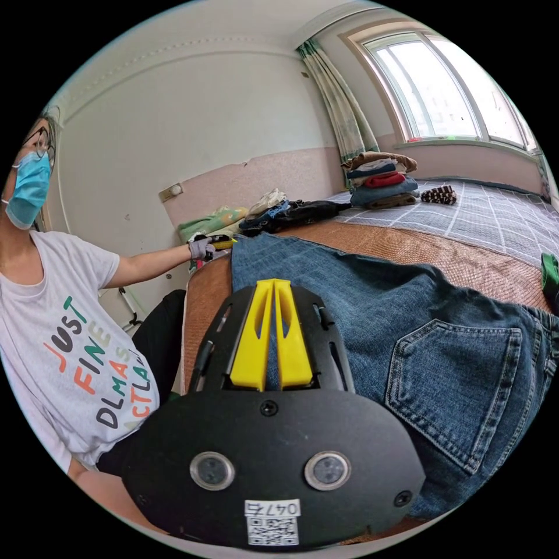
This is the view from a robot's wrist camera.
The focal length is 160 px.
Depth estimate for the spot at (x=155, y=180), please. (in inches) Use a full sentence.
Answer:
The spot at (x=155, y=180) sits 55.8 in from the camera.
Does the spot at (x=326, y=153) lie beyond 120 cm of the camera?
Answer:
Yes
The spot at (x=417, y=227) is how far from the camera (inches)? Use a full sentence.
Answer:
In camera coordinates, the spot at (x=417, y=227) has a depth of 23.4 in.
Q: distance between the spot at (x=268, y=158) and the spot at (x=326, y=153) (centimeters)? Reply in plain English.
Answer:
Straight-line distance, the spot at (x=268, y=158) to the spot at (x=326, y=153): 111.3 cm.
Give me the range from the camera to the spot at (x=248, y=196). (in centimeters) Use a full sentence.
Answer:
The spot at (x=248, y=196) sits 200.8 cm from the camera.
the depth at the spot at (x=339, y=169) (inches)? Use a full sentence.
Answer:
From the viewpoint of this photo, the spot at (x=339, y=169) is 95.8 in away.
